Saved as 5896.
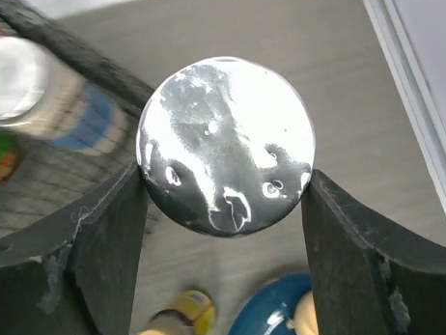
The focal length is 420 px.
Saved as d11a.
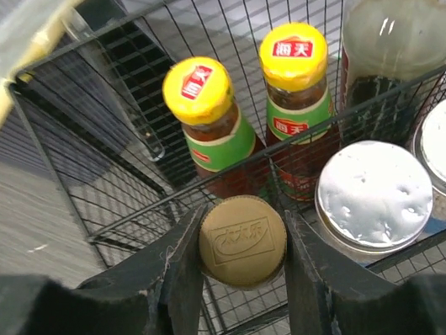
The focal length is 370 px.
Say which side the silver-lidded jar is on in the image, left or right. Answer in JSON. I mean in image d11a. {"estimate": "right"}
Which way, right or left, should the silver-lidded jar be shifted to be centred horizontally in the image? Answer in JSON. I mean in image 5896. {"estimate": "right"}
